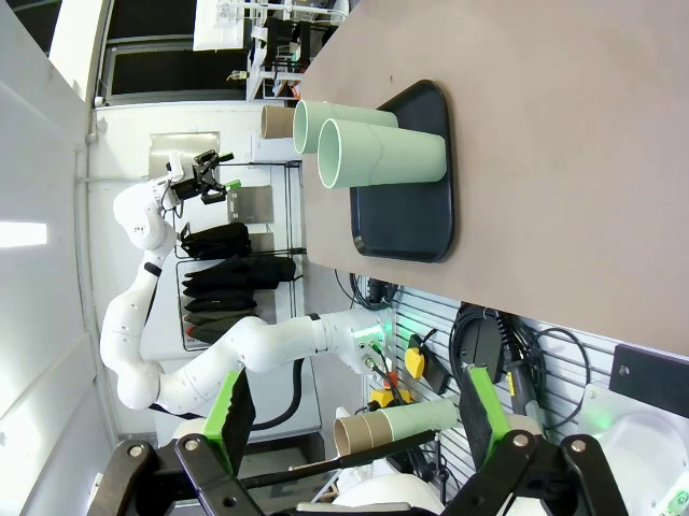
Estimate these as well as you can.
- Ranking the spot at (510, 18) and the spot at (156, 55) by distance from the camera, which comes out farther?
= spot at (156, 55)
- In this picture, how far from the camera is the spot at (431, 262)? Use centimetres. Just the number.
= 54
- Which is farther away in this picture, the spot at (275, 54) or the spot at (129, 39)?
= spot at (129, 39)
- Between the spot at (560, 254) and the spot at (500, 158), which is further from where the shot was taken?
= spot at (500, 158)
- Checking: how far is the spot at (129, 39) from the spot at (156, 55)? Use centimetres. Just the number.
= 43
